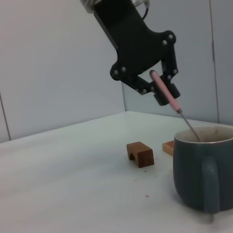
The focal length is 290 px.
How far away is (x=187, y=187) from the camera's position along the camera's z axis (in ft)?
1.161

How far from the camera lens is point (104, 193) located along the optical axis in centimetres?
44.3

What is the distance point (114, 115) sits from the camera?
3.352ft

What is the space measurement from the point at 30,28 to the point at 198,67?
49.4 cm

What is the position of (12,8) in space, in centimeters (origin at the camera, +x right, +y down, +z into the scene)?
(-29.4, -30.6, 84.1)

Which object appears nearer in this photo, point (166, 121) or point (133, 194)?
point (133, 194)

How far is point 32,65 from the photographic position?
0.886 metres

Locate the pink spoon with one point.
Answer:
(165, 91)

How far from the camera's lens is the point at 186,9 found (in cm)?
74.8

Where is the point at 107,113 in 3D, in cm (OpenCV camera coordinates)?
(-3.3, -1.1, 103.5)

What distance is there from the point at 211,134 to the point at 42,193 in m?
0.278

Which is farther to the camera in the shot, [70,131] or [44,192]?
[70,131]

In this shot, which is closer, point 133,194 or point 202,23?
point 133,194

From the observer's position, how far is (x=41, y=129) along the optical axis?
92.2 cm

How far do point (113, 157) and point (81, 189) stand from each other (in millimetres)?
144

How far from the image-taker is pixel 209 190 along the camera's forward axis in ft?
1.028

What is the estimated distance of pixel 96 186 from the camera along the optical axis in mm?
470

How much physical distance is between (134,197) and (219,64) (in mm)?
429
